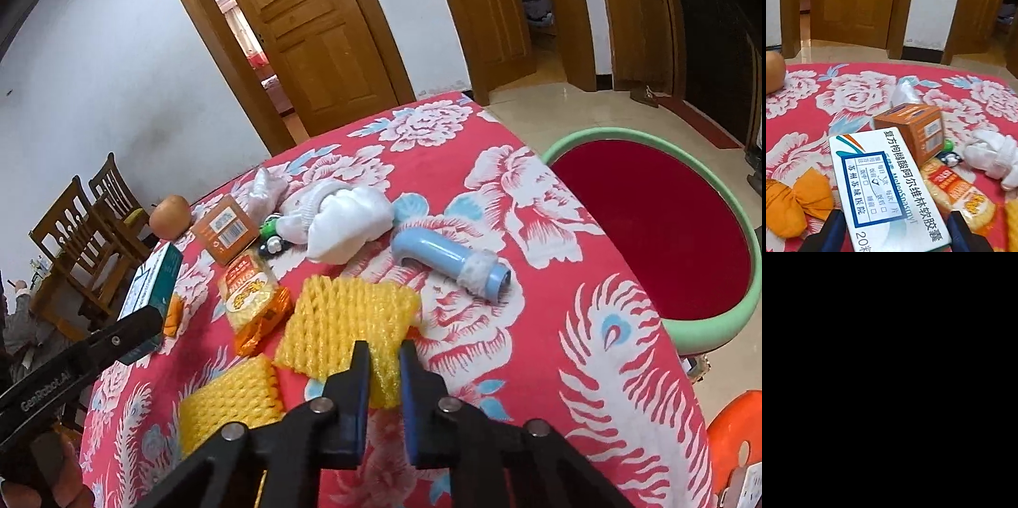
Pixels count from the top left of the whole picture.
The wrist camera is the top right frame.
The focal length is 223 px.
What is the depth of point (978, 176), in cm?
22.9
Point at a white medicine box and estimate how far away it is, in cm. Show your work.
Location: (885, 197)
Endpoints: (842, 208), (925, 184)
Size in pixels = sqrt((925 - 842)^2 + (208 - 184)^2) = 86 px
Actual size: about 4.9 cm
Depth = focal length * actual size / size in pixels = 223 * 4.9 / 86 = 12.7 cm
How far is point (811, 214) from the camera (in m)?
0.164
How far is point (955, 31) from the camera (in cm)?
159.7
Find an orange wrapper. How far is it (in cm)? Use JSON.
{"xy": [793, 204], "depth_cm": 15.2}
